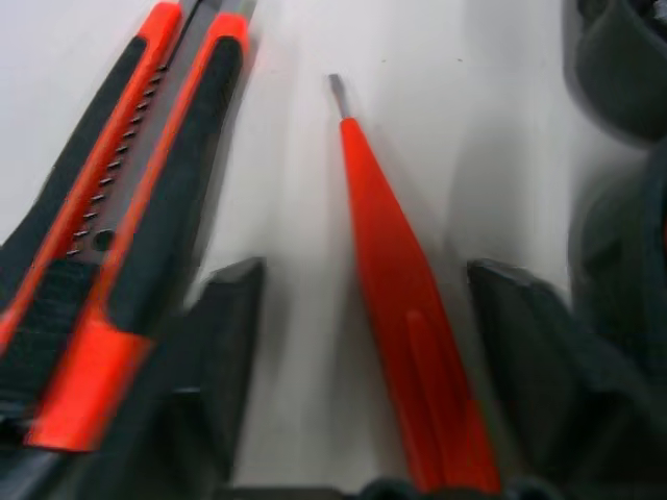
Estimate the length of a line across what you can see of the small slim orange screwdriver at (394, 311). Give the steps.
True size ≈ 1.7 cm
Edges: (369, 318), (441, 299)
Size in the image = √((441 - 369)² + (318 - 299)²) = 74 px
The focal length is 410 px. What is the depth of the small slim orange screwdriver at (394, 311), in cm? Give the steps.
Depth = focal length × true size / size in the image = 410 × 1.7 / 74 = 9.4 cm
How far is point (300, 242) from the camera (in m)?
0.105
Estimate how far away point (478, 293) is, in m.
0.098
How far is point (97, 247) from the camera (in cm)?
9.0
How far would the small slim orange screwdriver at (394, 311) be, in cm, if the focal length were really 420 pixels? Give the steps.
Depth = focal length × true size / size in the image = 420 × 1.7 / 74 = 9.6 cm
